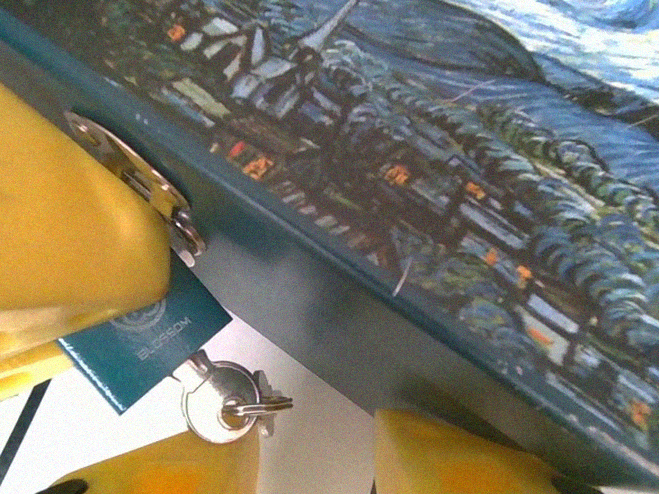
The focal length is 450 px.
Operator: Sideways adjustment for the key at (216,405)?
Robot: 1.7 centimeters left
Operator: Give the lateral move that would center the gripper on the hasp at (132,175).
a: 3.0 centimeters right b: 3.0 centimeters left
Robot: b
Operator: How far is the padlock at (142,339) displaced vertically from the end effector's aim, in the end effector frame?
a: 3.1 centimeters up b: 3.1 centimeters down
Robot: a
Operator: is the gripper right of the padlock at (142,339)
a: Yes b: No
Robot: a
